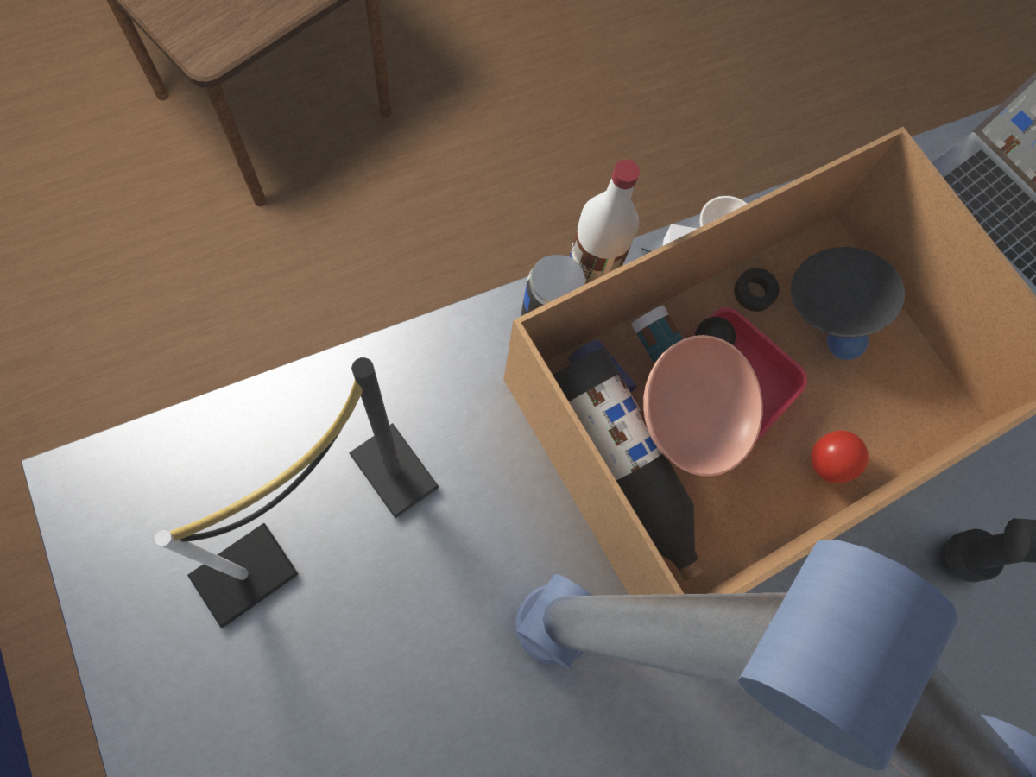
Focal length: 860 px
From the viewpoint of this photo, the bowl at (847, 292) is 1.3 m away.
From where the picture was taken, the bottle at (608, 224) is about 1.1 m away.
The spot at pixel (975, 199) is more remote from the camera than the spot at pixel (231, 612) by 0.3 m.
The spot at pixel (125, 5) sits 1.6 m from the camera.
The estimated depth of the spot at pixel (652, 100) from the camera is 2.2 m.
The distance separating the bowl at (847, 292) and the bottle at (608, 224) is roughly 0.4 m.
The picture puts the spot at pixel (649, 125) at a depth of 2.2 m.
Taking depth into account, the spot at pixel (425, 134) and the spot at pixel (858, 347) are 1.3 m apart.
